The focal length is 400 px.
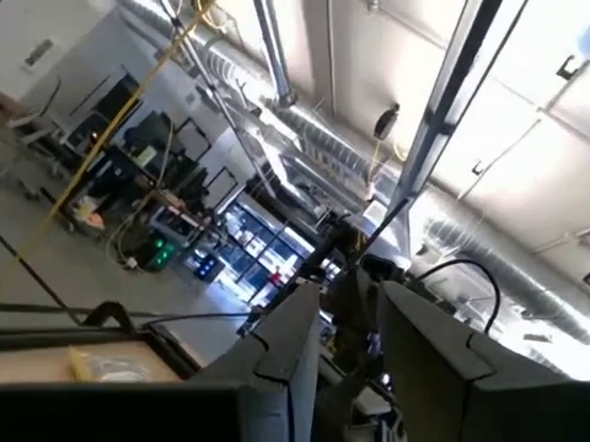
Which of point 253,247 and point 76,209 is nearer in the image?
point 76,209

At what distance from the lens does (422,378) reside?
0.241 ft

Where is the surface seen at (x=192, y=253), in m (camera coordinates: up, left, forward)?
(-0.452, 1.417, 5.560)

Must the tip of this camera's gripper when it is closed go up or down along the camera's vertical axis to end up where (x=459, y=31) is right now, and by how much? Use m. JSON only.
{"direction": "up", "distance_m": 0.890}

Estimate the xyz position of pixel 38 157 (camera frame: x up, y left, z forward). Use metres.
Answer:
(0.727, 2.942, 4.642)

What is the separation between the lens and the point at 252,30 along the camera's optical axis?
438.2 cm

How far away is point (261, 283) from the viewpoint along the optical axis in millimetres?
5561

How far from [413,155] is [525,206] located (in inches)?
66.72

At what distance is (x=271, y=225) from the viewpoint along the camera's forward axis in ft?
18.544

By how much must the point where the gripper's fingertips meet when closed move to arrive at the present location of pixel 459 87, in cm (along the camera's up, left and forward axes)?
(71.8, -84.5, 194.4)

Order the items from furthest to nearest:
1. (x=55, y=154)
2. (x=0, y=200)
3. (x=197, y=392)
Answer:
(x=55, y=154) > (x=0, y=200) > (x=197, y=392)

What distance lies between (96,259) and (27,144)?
5.207 feet

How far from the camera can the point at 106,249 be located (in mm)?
4476

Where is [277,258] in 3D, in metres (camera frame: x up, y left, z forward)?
(-0.526, 0.246, 5.598)

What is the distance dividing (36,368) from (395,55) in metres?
3.376

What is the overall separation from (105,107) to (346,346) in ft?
18.304

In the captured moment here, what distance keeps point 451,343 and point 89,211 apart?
495.6 cm

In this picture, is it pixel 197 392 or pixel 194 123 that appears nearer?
pixel 197 392

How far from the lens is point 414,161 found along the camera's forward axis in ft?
9.497

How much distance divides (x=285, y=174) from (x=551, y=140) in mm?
3625

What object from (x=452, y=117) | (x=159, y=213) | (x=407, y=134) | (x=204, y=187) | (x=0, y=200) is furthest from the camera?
(x=204, y=187)

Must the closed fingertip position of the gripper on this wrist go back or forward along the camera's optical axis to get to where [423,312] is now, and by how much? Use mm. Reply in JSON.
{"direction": "back", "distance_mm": 27}

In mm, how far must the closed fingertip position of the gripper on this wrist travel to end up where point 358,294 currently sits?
327

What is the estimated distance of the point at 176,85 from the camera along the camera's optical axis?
548.0 centimetres

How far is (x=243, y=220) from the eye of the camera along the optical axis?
18.504 feet

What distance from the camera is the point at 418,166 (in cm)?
290.9

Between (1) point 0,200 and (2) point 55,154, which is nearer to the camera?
(1) point 0,200
